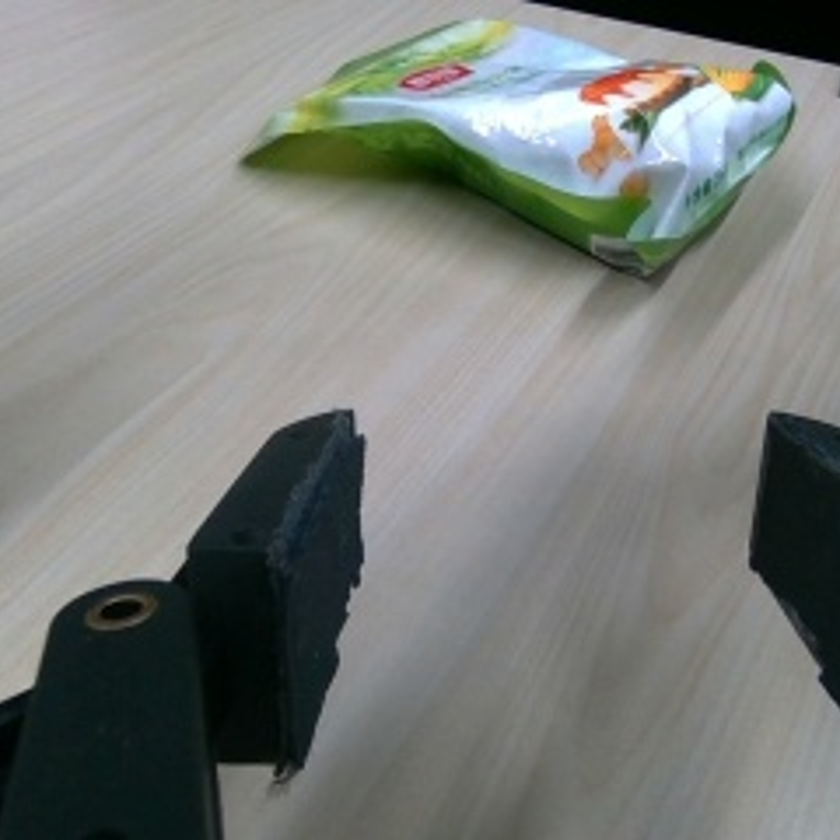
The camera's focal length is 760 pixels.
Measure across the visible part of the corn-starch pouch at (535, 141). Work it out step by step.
True size ≈ 17.7 cm
Opposite edges: (297, 103), (750, 177)
Size in the image = sqrt((750 - 297)^2 + (177 - 103)^2) = 459 px
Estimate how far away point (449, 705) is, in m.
0.168
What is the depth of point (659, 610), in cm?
18.4
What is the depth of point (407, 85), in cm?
31.8
